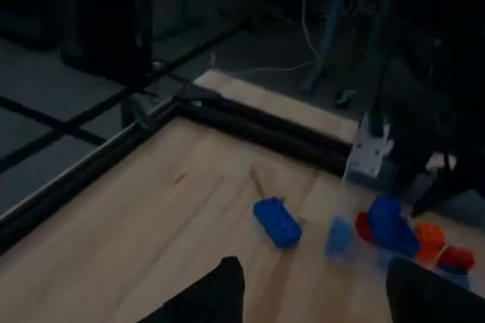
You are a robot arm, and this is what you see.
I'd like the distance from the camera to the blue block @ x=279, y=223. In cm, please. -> About 45.7 cm from the camera.
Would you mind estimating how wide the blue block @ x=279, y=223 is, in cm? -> I'd say 3.7 cm.
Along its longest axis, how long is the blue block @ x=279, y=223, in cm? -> Roughly 6.9 cm.
